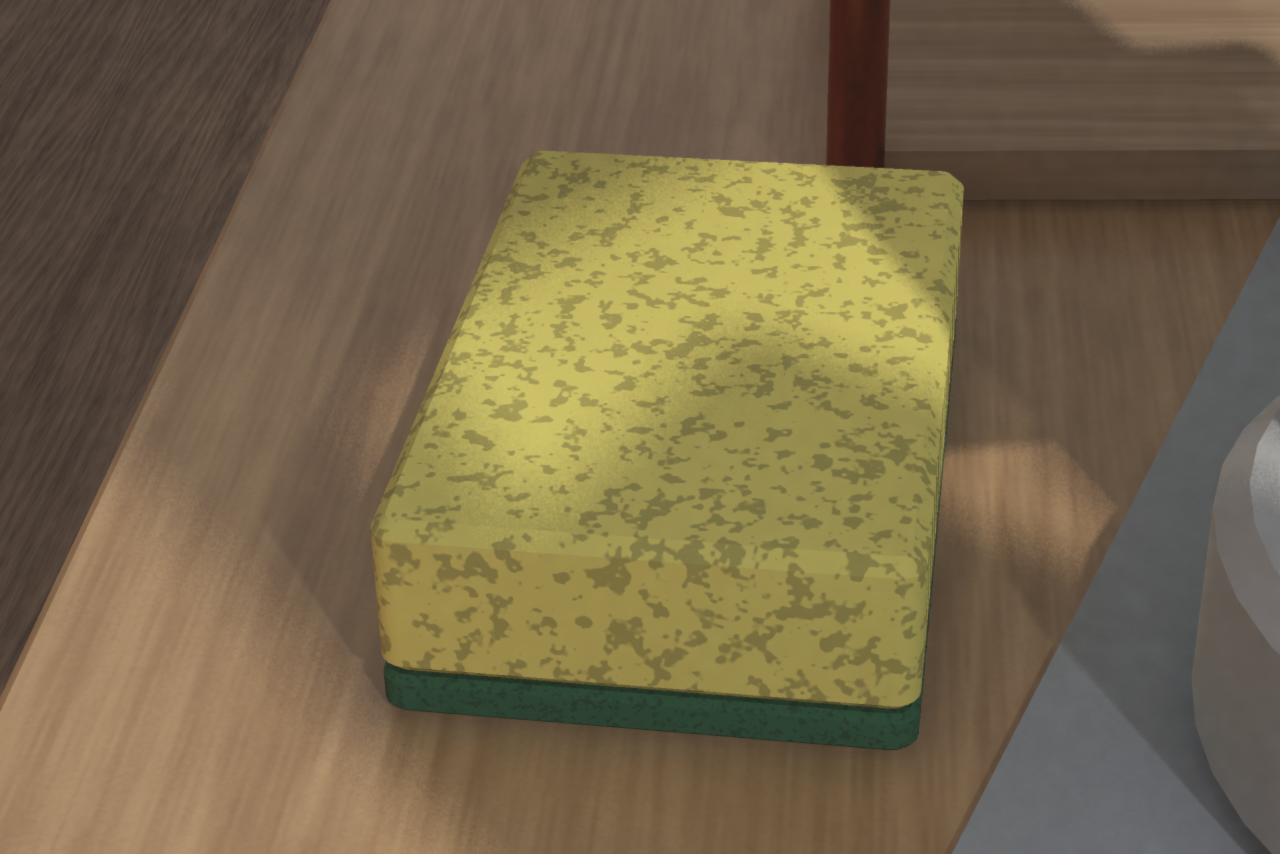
depth of the spot at pixel (41, 473) relative to the spot at pixel (1191, 290), how much more
I need it in millimeters. Return JSON.

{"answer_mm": 1257}

depth of the spot at pixel (711, 227) relative to the sponge at (683, 455), how much more
I need it in millimeters. Return JSON.

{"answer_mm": 53}

Let me know the depth of the spot at pixel (245, 532). I need it in millimeters. Return JSON.

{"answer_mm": 370}

which one is more distant the spot at pixel (986, 186) or the spot at pixel (390, 665)
Return JSON.

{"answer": "spot at pixel (986, 186)"}

